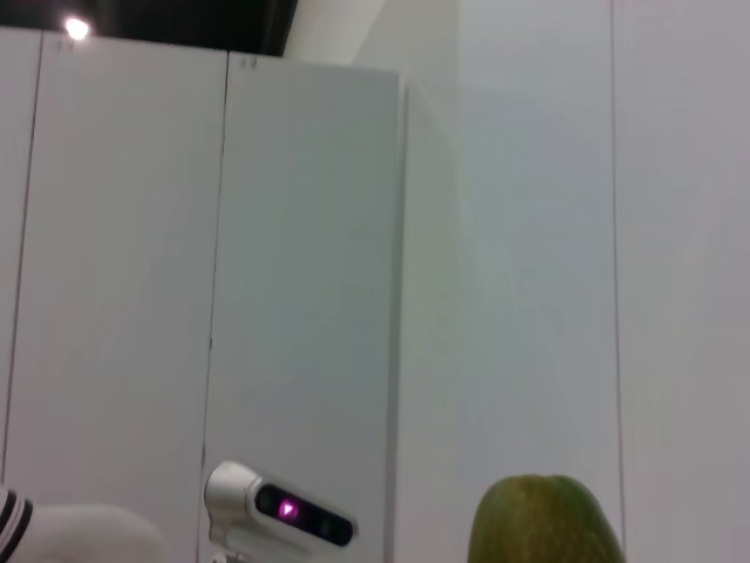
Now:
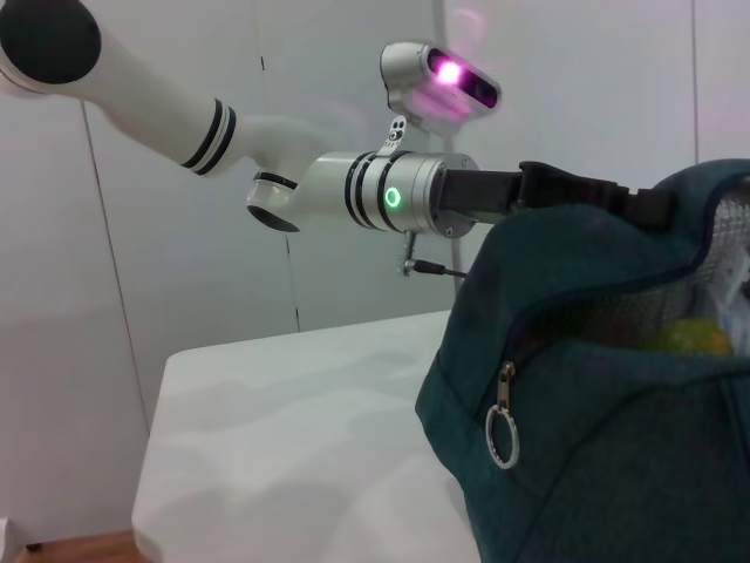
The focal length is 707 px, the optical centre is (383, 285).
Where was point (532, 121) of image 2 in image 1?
[456, 503]
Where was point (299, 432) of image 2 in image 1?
out of view
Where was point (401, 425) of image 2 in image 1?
out of view
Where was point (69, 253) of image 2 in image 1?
out of view
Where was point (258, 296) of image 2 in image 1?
out of view
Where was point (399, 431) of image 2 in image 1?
out of view
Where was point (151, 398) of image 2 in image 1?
out of view
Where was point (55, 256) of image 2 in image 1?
out of view
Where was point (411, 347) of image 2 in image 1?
out of view
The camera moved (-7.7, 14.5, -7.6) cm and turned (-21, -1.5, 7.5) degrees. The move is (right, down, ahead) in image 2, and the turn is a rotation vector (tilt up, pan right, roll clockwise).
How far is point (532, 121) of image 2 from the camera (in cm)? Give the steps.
Match in image 1: (456, 503)
Lens distortion: small
Without the rotation = (456, 503) rotated by (21, 1.5, -7.5) degrees = (482, 226)
Disparity in y = 226 - 121 = 105 px
Pixels from centre = 226 - 285 = -59 px
Depth = (focal length × move down - pixels from centre × move ahead) / disparity = (707 × 14.5 - (-59) × (-7.6)) / 105 = (10251.5 - 448.4) / 105 = 9803.1 / 105 = 93.4 cm
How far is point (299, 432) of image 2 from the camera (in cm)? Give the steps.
Match in image 1: out of view, so can't triangulate
Depth ≈ 59.1 cm
